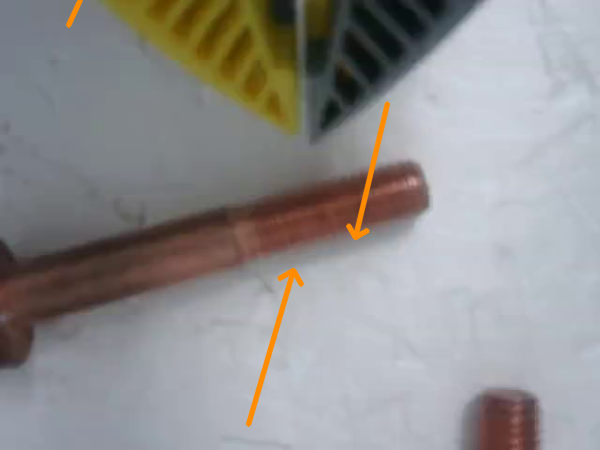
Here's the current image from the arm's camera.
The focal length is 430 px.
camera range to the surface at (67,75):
168 millimeters
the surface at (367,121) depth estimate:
161 millimeters
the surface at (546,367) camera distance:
143 millimeters
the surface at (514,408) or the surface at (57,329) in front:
the surface at (514,408)
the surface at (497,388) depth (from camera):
143 millimeters
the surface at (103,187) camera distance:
161 millimeters
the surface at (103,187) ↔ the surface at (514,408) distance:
158 millimeters
